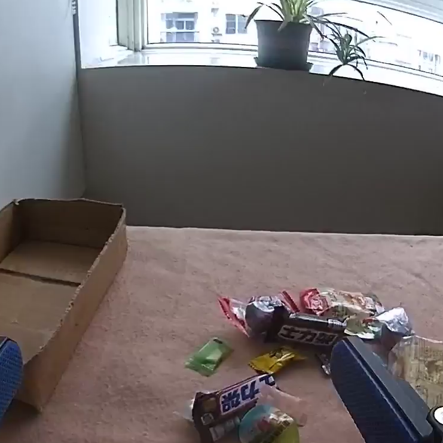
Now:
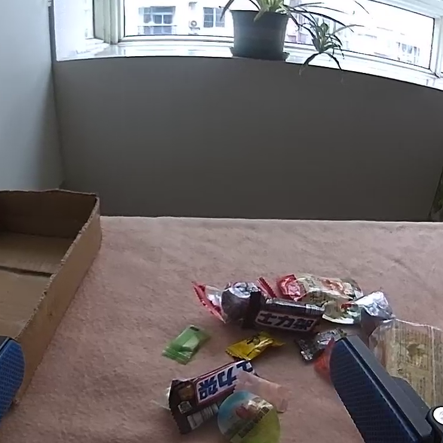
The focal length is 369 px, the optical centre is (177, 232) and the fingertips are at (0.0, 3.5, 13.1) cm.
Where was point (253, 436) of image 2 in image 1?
out of view
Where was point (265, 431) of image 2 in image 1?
out of view
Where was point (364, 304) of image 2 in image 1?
[385, 320]
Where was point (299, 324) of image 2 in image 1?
[321, 338]
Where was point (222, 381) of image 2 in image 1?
[245, 395]
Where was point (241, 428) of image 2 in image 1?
[262, 440]
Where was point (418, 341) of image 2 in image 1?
[437, 357]
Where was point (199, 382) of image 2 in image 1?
[222, 395]
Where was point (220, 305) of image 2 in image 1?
[244, 319]
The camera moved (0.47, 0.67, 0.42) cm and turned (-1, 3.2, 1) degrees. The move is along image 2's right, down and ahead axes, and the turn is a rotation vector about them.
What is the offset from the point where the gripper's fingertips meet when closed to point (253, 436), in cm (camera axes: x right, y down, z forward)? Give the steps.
Same point in image 1: out of view, so can't triangulate
Depth ≈ 23.2 cm
Right of the camera ≈ 5.5 cm
Down from the camera ≈ 14.6 cm
From the fingertips = (right, down, depth) − fingertips = (5.5, 14.6, 23.2) − (0.0, 3.5, 13.1) = (5.5, 11.1, 10.1) cm
Would the fingertips close on that exact spot? no
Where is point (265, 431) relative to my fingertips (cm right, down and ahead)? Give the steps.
Same point in image 1: out of view, so can't triangulate
Depth ≈ 23.2 cm
Right of the camera ≈ 6.3 cm
Down from the camera ≈ 14.3 cm
From the fingertips = (right, down, depth) − fingertips = (6.3, 14.3, 23.2) − (0.0, 3.5, 13.1) = (6.3, 10.8, 10.1) cm
Would the fingertips close on that exact spot? no
